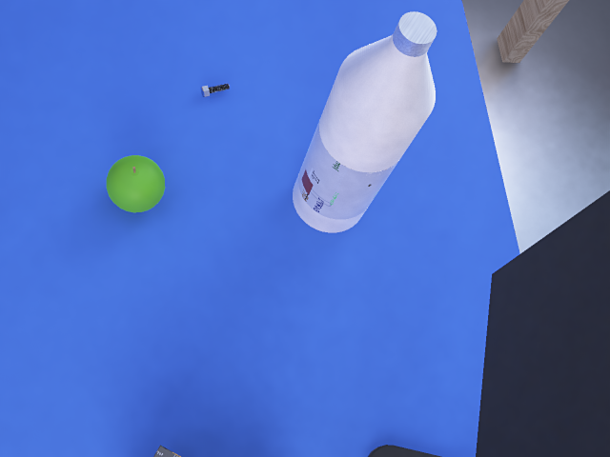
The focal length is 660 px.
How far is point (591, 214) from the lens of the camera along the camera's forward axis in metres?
0.52

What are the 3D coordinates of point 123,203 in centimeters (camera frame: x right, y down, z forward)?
(-19.0, -2.6, 69.6)

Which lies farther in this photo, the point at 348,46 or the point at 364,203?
the point at 348,46

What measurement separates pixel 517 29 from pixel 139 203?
1.53m

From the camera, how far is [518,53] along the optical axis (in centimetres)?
194.4

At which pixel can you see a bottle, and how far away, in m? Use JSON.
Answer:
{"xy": [367, 126], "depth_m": 0.558}

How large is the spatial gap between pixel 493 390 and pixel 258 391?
23.4 centimetres

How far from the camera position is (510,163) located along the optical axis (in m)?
1.85

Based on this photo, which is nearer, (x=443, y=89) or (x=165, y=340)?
(x=165, y=340)

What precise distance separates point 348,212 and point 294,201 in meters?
0.08

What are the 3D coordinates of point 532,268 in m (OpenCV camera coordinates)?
(0.205, 0.036, 0.600)

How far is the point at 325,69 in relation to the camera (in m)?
0.85

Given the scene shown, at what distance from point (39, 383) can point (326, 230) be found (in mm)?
341

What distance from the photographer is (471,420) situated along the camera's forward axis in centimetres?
71.5

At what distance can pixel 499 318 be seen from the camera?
641 millimetres

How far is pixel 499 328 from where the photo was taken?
63.5 centimetres

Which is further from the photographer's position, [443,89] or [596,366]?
[443,89]

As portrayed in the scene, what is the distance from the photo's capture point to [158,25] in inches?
32.78
